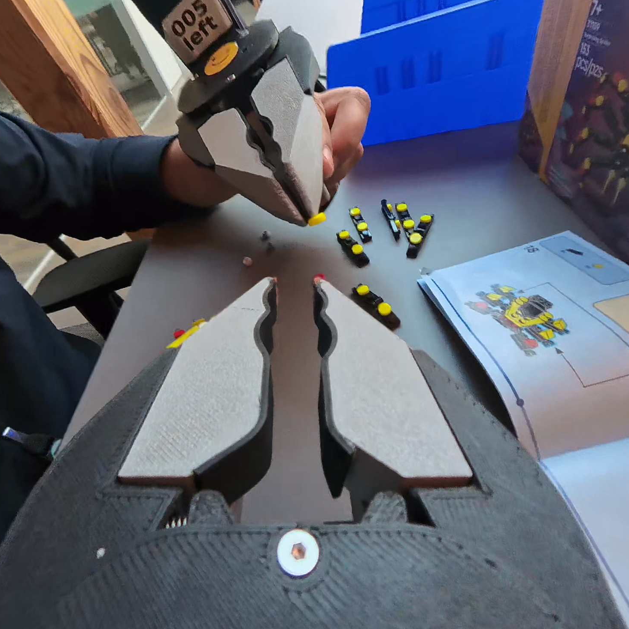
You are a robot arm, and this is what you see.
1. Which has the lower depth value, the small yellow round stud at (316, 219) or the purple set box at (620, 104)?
the small yellow round stud
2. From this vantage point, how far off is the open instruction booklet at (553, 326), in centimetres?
roughly 18.1 cm
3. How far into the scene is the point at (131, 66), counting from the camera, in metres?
roughly 3.909 m
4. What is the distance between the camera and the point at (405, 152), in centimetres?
roughly 35.7 cm
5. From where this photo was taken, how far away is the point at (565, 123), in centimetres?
roughly 23.3 cm
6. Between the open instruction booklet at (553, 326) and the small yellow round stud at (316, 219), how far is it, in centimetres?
roughly 13.2 cm
